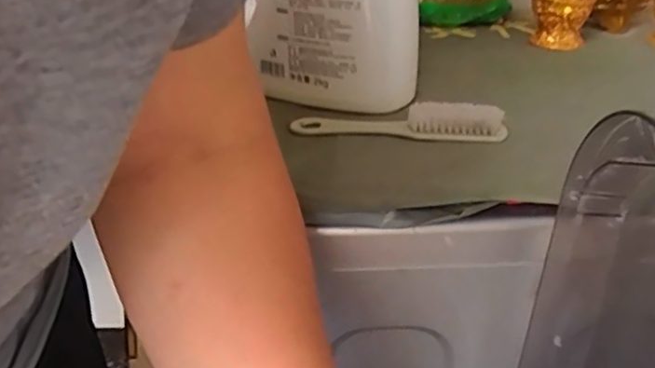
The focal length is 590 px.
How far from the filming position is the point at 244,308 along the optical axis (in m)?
0.27

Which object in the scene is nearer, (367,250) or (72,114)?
(72,114)

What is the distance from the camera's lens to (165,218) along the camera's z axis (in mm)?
271

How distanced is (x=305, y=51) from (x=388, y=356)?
243 millimetres

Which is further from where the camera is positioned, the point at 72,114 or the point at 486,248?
the point at 486,248

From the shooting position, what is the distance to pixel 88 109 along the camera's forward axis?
0.17 metres

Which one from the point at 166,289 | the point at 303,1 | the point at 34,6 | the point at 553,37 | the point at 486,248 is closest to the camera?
the point at 34,6

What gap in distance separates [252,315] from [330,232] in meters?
0.08

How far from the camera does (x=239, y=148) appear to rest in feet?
0.90

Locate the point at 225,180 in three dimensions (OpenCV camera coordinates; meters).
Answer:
(-0.045, -0.002, 0.273)

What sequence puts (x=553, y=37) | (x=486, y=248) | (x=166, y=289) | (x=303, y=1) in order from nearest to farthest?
(x=166, y=289) < (x=486, y=248) < (x=303, y=1) < (x=553, y=37)

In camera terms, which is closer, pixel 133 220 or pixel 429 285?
pixel 133 220

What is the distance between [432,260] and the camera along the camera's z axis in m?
0.34

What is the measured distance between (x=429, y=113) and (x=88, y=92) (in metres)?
0.29

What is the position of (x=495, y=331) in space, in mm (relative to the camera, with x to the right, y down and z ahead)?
(105, 92, 359)

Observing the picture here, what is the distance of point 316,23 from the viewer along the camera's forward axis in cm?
46.0

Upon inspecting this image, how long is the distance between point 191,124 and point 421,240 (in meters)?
0.14

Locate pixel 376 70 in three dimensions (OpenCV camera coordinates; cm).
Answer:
(3.9, -8.9, 46.0)

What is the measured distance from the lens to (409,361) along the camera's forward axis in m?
0.37

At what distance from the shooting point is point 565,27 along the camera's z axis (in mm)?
609

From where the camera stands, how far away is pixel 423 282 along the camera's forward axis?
0.34 m

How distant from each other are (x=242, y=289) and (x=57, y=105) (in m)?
0.12

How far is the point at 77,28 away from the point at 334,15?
313 mm
